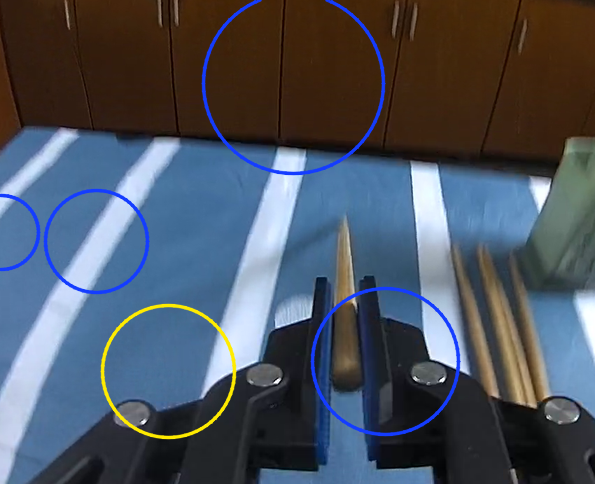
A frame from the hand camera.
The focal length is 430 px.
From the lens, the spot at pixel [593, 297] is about 284 millimeters away.
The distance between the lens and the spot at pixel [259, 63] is 1288 millimeters.
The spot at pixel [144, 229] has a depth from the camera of 326 millimeters.
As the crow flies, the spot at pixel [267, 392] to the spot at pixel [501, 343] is 235 millimeters.
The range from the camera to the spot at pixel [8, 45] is 1253 millimeters.
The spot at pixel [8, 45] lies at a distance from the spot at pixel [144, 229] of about 1541 millimeters.
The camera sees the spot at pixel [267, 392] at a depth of 72 millimeters.
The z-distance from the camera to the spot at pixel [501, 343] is 257 millimeters.
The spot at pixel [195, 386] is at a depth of 236 millimeters.
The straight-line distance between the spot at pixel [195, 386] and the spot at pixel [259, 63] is 1238 millimeters.
